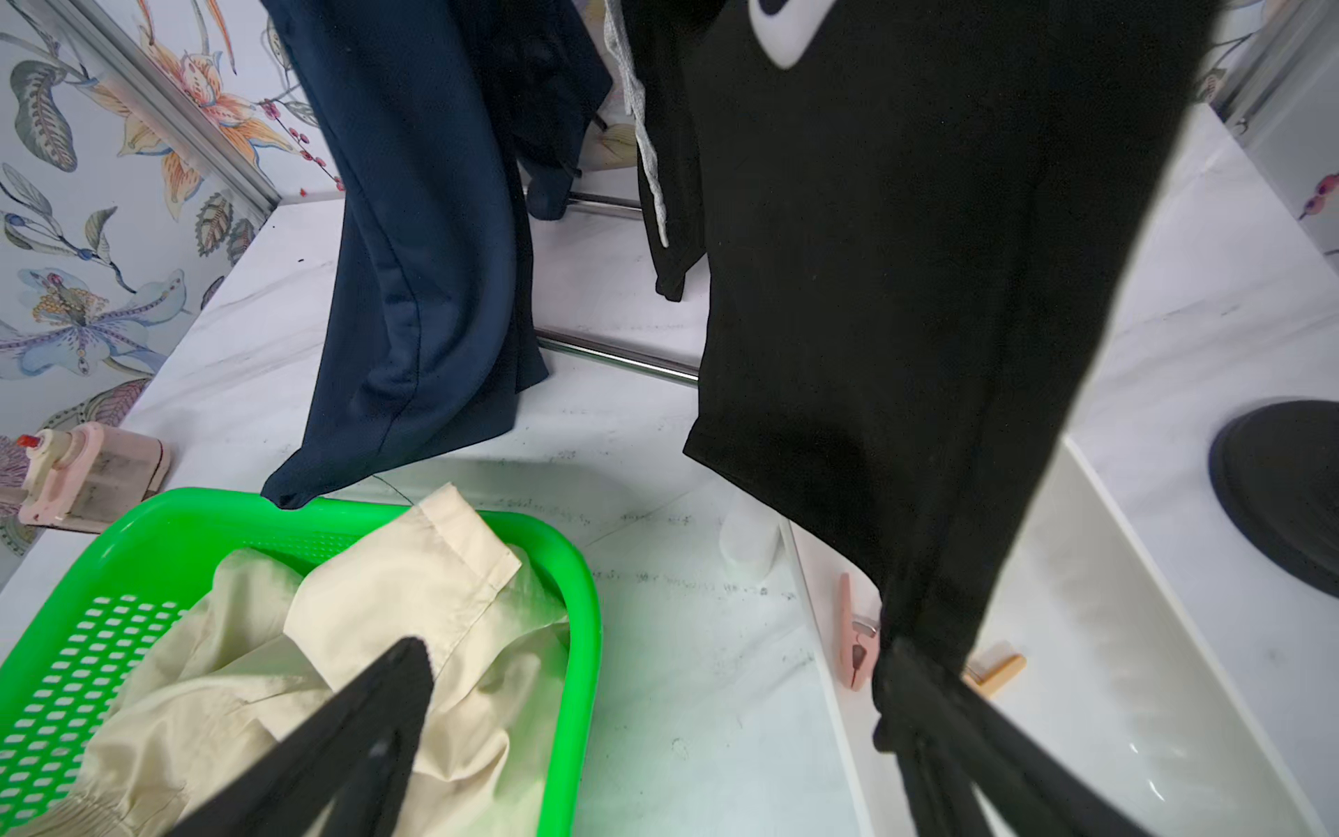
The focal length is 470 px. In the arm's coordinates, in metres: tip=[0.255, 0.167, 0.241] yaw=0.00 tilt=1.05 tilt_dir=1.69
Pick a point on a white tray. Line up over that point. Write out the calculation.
White tray: at (1086, 653)
Spot straight below the gripper: (735, 705)
Gap right in the image ≈ 0.193 m
Gap up in the image ≈ 0.022 m
Image right, in the arm's axes = (cos(yaw), sin(yaw)) = (cos(0.00), sin(0.00)) = (1.000, 0.000)
Image up, in the arm's axes = (-sin(yaw), cos(yaw)) = (0.000, 1.000)
Move = gap right × image right + gap up × image up = 0.193 × (1.000, 0.000) + 0.022 × (0.000, 1.000) = (0.193, 0.022) m
Goal = tip + move = (0.255, 0.167) + (0.193, 0.022) = (0.448, 0.189) m
Length of the move = √(0.193² + 0.022²) = 0.194 m
Lined up before moving (within 0.02 m)? 0.194 ≥ 0.02, so no
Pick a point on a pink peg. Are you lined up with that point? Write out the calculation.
Pink peg: at (856, 636)
Spot straight below the gripper: (735, 705)
Gap right in the image ≈ 0.075 m
Gap up in the image ≈ 0.033 m
Image right, in the arm's axes = (cos(yaw), sin(yaw)) = (cos(0.00), sin(0.00)) = (1.000, 0.000)
Image up, in the arm's axes = (-sin(yaw), cos(yaw)) = (0.000, 1.000)
Move = gap right × image right + gap up × image up = 0.075 × (1.000, 0.000) + 0.033 × (0.000, 1.000) = (0.075, 0.033) m
Goal = tip + move = (0.255, 0.167) + (0.075, 0.033) = (0.330, 0.200) m
Length of the move = √(0.075² + 0.033²) = 0.082 m
Lined up (within 0.02 m)? 0.082 ≥ 0.02, so no
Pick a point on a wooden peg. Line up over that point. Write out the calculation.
Wooden peg: at (995, 674)
Spot straight below the gripper: (735, 705)
Gap right in the image ≈ 0.143 m
Gap up in the image ≈ 0.013 m
Image right, in the arm's axes = (cos(yaw), sin(yaw)) = (cos(0.00), sin(0.00)) = (1.000, 0.000)
Image up, in the arm's axes = (-sin(yaw), cos(yaw)) = (0.000, 1.000)
Move = gap right × image right + gap up × image up = 0.143 × (1.000, 0.000) + 0.013 × (0.000, 1.000) = (0.143, 0.013) m
Goal = tip + move = (0.255, 0.167) + (0.143, 0.013) = (0.398, 0.180) m
Length of the move = √(0.143² + 0.013²) = 0.144 m
Lined up before moving (within 0.02 m)? 0.144 ≥ 0.02, so no
